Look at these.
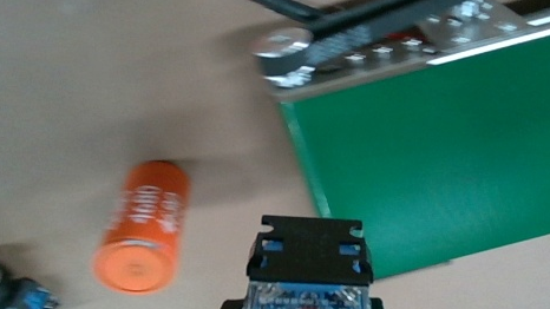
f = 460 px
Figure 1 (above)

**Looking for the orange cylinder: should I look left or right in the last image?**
Left.

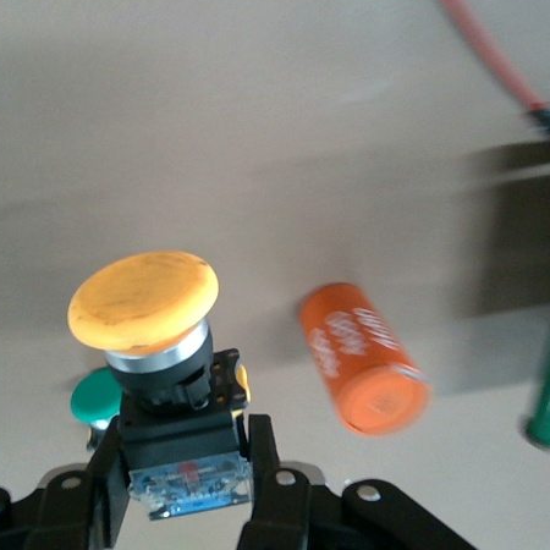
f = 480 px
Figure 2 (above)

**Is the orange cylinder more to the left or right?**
Right.

